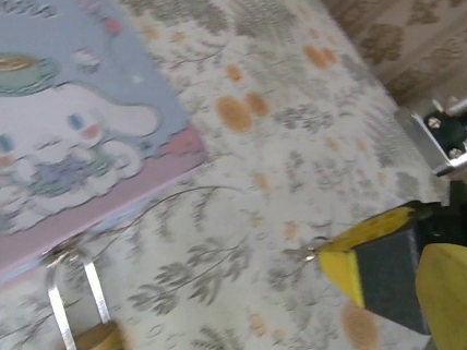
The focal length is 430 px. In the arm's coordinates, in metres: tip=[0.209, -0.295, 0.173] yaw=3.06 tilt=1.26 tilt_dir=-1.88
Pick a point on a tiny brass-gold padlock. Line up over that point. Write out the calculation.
Tiny brass-gold padlock: pixel (92, 349)
Spot straight below the gripper: below the image
Offset right in the image ≈ 0.029 m
Offset up in the image ≈ 0.013 m
Image right, in the arm's axes = (cos(yaw), sin(yaw)) = (cos(3.06), sin(3.06)) = (-0.997, 0.082)
Image up, in the arm's axes = (-sin(yaw), cos(yaw)) = (-0.082, -0.997)
Move = offset right × image right + offset up × image up = 0.029 × (-0.997, 0.082) + 0.013 × (-0.082, -0.997) = (-0.030, -0.011) m
Goal = tip + move = (0.209, -0.295) + (-0.030, -0.011) = (0.179, -0.306) m
Length of the move = √((-0.030)² + (-0.011)²) = 0.032 m
Lined up already (within 0.02 m)? 0.032 ≥ 0.02, so no
